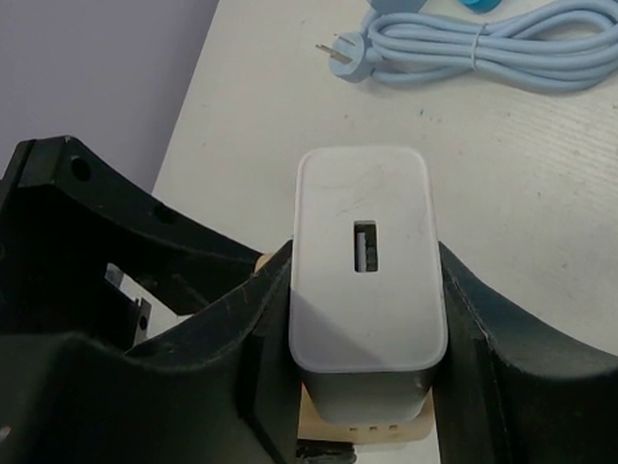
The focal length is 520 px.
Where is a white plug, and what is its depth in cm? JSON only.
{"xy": [366, 310], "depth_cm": 10.3}
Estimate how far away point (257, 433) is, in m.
0.08
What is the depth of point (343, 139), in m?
0.43
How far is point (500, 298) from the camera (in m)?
0.10
